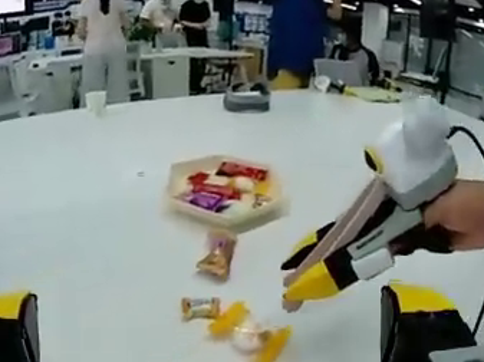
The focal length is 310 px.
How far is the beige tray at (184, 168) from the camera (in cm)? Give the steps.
Actual span ~ 20.3 cm
Edges: (168, 182), (284, 201)
Apparent span = sqrt((284 - 168)**2 + (201 - 182)**2) = 118 px
Depth = focal length * actual span / apparent span = 310 * 20.3 / 118 = 53.3 cm
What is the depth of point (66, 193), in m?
0.517
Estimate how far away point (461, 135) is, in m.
0.919
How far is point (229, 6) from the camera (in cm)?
382.8
